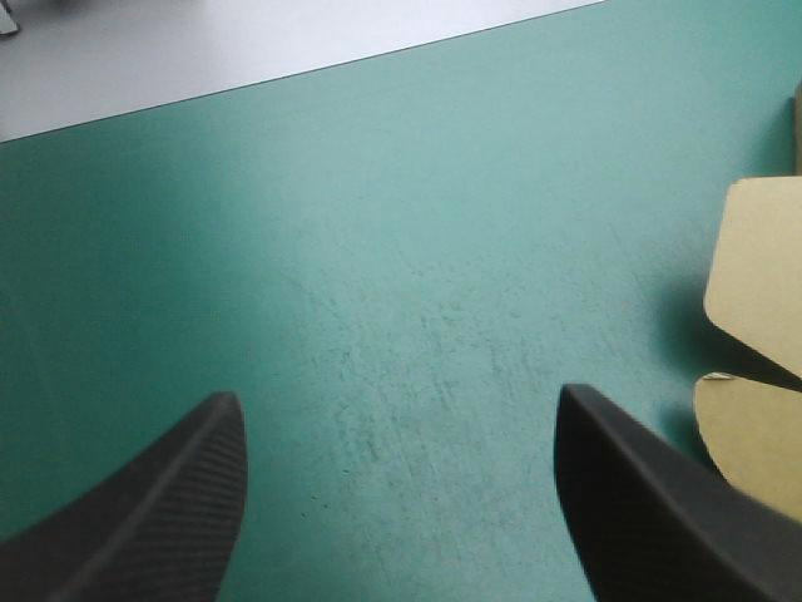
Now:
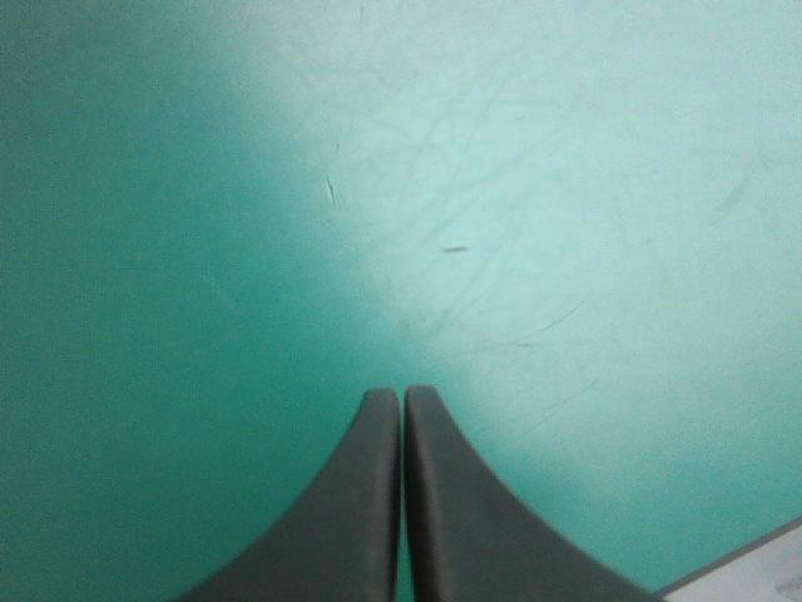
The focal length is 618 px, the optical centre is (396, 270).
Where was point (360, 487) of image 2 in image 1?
on the gripper
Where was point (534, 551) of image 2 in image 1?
on the gripper
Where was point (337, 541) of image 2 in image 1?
on the gripper
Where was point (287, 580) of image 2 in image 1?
on the gripper
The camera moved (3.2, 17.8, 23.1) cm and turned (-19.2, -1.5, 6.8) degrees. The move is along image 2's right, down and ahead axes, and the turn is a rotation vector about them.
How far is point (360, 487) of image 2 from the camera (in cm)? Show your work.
Match in image 1: it moves with the camera, so can't triangulate
Depth by eye ≈ 8.2 cm
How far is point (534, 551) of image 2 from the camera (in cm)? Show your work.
Match in image 1: it moves with the camera, so can't triangulate
Depth by eye ≈ 6.7 cm
